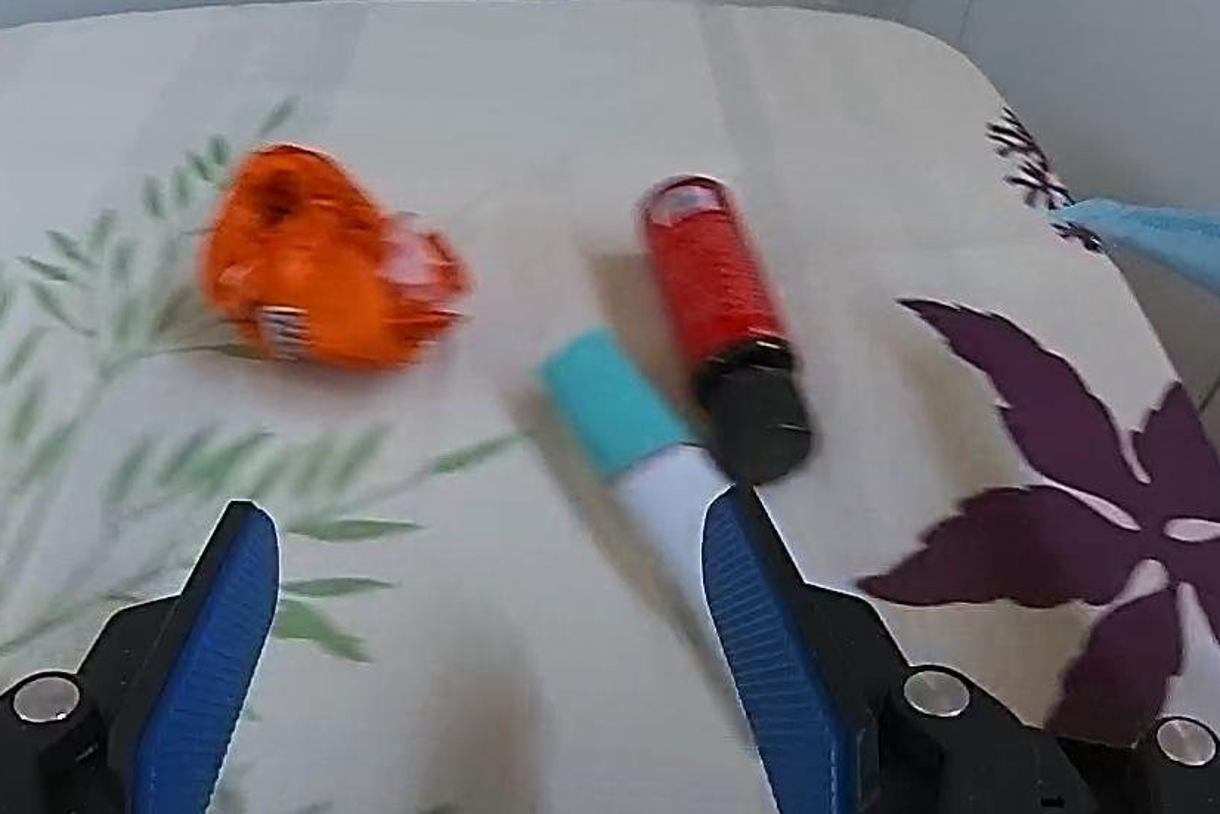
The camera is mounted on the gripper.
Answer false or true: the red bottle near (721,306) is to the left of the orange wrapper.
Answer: False.
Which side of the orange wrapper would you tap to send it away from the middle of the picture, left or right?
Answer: Right.
